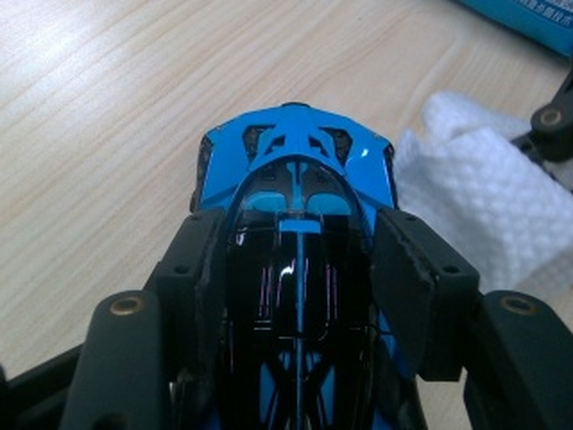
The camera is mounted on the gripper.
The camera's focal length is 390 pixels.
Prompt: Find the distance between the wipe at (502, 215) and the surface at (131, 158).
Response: About 0.131 metres.

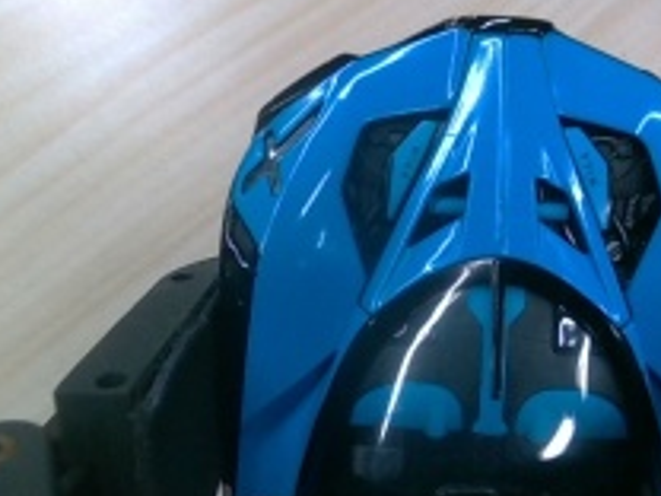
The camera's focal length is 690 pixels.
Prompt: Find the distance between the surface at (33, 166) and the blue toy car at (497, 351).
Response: About 0.154 metres.

